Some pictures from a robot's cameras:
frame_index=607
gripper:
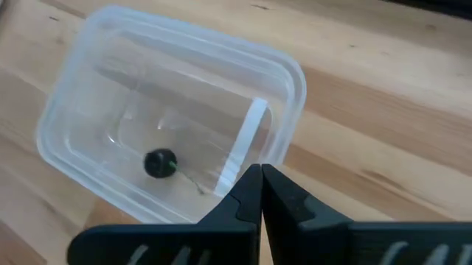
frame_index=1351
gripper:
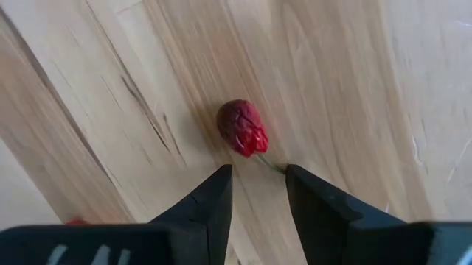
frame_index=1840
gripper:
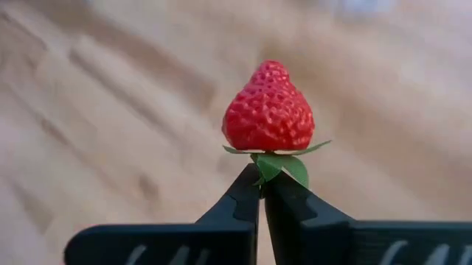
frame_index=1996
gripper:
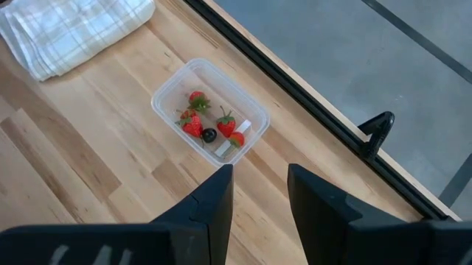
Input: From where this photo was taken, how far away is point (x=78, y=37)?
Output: ~443 mm.
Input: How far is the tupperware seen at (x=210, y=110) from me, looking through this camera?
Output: ~440 mm.
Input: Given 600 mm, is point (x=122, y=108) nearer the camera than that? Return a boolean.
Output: True
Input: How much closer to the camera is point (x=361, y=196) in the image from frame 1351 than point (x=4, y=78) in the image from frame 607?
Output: 184 mm.
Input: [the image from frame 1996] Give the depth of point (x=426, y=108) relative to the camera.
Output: ~1418 mm.
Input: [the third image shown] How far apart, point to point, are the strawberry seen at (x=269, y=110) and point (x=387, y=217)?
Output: ~207 mm.
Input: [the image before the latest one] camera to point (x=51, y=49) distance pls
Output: ~366 mm.
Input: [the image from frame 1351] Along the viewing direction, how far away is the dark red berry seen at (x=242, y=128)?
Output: ~92 mm.
